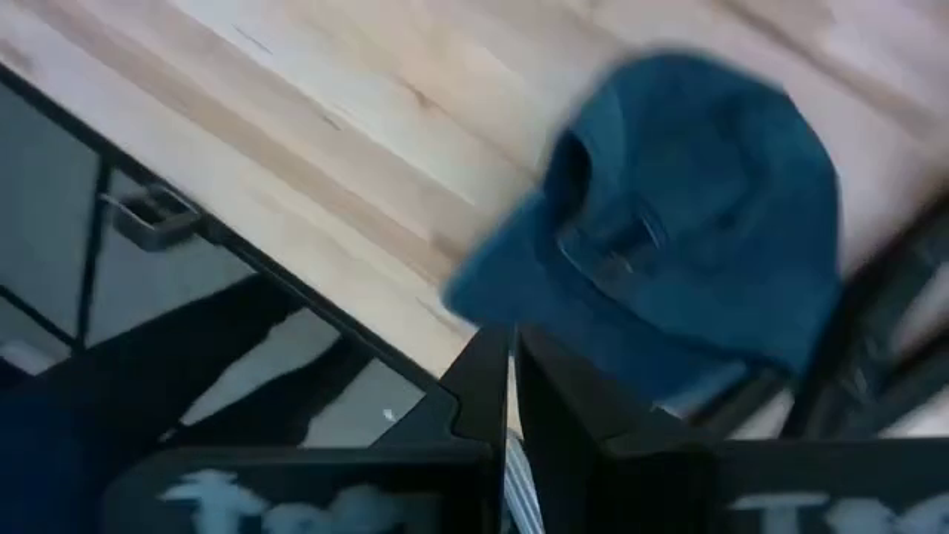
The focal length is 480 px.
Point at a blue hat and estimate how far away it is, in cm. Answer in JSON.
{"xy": [660, 257], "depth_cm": 28.3}
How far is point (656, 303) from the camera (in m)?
0.290
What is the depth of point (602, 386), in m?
0.074
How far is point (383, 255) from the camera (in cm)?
37.1
